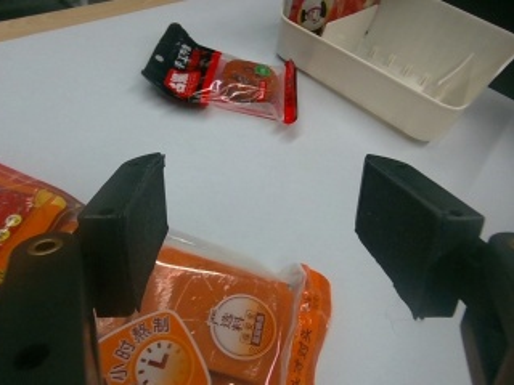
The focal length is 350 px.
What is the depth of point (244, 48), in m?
0.431
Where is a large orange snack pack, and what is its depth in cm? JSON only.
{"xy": [227, 328], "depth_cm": 18.5}
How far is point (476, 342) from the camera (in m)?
0.068
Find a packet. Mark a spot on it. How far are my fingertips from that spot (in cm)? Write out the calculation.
Where the fingertips would meet: at (256, 177), depth ≈ 10.8 cm
Packet: at (204, 76), depth ≈ 34.6 cm
Ahead = object depth - fingertip depth = 34.6 - 10.8 = 23.8 cm
Right of the fingertips ≈ -4.1 cm
Down from the fingertips ≈ -11.2 cm
Distance = √(ahead² + right² + down²) = √(23.8² + (-4.1)² + (-11.2)²) = 26.6 cm
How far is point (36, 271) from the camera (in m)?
0.065
